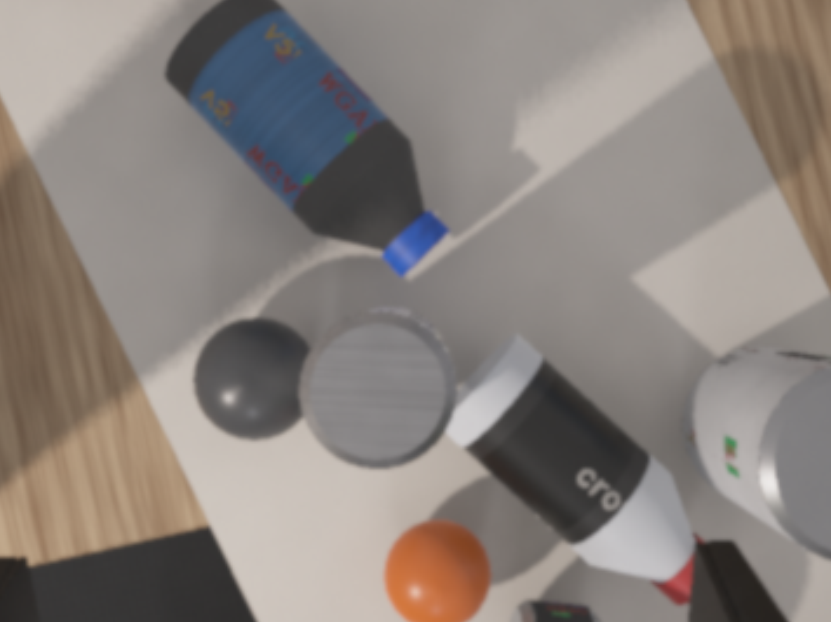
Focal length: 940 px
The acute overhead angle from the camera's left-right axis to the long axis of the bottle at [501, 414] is 42 degrees.
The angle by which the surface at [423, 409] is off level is 0 degrees.
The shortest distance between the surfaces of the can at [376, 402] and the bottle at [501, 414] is 0.6 cm.
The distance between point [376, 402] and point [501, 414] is 9.5 cm.
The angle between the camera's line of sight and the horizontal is 89 degrees.
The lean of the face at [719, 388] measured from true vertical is 0 degrees.
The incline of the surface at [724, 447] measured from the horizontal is 90 degrees.
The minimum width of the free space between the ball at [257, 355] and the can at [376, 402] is 0.5 cm.
